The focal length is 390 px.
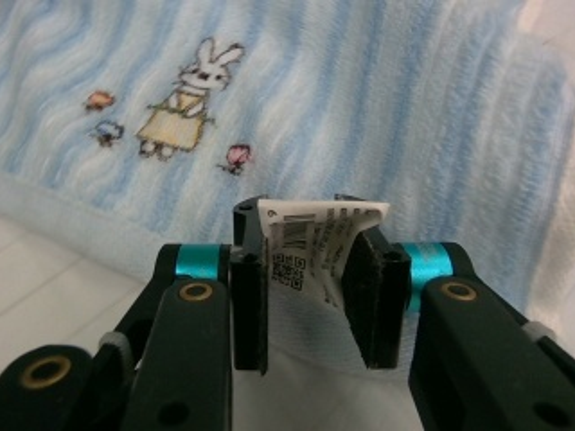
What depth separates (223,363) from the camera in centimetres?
5.1

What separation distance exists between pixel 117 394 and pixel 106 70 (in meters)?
0.136

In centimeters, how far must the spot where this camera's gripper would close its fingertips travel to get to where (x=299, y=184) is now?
2.1

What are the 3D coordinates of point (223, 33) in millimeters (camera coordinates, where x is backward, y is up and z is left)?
(-163, 77, 27)

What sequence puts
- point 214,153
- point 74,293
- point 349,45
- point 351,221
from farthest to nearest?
1. point 349,45
2. point 214,153
3. point 74,293
4. point 351,221

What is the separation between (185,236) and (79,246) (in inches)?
1.32

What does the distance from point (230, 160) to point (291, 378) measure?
0.071m

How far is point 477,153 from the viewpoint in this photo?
129 millimetres

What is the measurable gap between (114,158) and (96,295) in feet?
0.159

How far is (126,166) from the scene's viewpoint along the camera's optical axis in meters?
0.129

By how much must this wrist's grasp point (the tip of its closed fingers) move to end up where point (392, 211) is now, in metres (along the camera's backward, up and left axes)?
(-0.007, 0.008, -0.030)

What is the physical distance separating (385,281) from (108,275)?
81mm

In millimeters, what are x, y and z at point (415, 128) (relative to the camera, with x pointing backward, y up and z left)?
(-135, 29, -43)

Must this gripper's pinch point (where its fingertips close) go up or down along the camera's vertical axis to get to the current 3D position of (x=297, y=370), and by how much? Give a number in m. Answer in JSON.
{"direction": "down", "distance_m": 0.033}

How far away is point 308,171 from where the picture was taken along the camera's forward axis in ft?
0.419

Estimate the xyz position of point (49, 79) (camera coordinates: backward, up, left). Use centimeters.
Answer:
(-15.2, 5.5, 9.7)

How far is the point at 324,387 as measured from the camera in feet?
0.317

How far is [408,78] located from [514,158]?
4.5 centimetres

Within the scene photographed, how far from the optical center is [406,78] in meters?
0.143

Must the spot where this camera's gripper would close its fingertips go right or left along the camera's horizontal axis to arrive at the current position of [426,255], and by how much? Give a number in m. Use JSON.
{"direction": "right", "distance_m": 0.025}

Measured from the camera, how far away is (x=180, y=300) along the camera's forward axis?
6.3 cm

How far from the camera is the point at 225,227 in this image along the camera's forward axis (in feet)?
0.390

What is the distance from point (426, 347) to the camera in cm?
6.6

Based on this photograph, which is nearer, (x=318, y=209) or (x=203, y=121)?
(x=318, y=209)

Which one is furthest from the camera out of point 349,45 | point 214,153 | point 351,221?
point 349,45

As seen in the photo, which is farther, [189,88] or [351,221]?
[189,88]

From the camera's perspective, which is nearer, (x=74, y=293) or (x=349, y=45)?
(x=74, y=293)
